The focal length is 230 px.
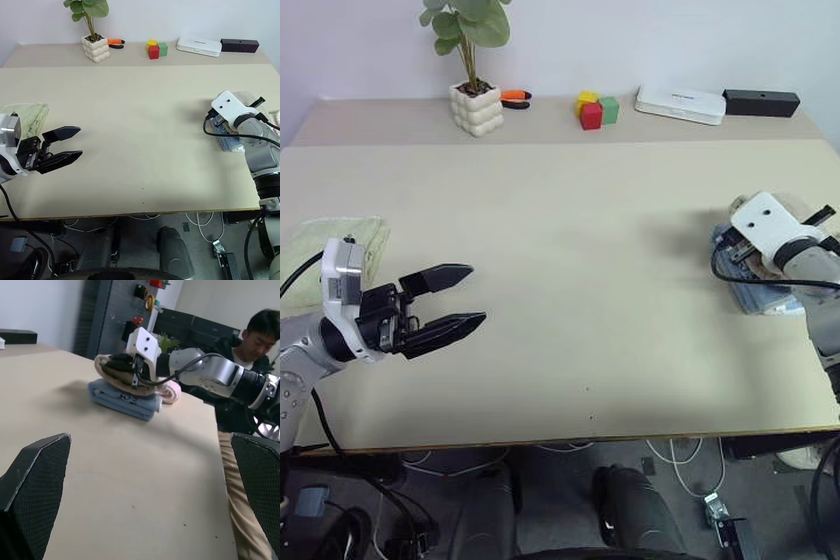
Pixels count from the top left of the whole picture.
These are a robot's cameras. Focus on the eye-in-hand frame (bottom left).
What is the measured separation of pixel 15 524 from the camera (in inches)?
2.24

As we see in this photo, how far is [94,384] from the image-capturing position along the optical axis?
1.570 feet

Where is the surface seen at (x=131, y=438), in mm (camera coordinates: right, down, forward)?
(-15, 31, 394)

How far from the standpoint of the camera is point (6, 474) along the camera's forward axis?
64 mm

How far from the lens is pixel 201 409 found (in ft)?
2.28

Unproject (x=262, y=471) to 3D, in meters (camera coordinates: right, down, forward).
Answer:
(0.042, 0.018, 0.080)

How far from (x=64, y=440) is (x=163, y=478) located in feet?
0.79

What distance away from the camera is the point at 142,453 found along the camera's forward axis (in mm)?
362

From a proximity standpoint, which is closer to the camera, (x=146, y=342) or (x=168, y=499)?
(x=168, y=499)

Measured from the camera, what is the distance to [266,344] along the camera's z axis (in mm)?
1048

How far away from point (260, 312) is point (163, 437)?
931 millimetres

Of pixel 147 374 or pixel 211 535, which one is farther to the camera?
pixel 147 374

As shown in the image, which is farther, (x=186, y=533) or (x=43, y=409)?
(x=43, y=409)

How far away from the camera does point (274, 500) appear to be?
73 millimetres

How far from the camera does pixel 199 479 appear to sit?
0.35m

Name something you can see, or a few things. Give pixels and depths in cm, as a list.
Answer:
- light blue folded towel (121, 398): 47.9 cm

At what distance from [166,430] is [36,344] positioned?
0.63 metres

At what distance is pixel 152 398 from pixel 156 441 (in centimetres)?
12.3
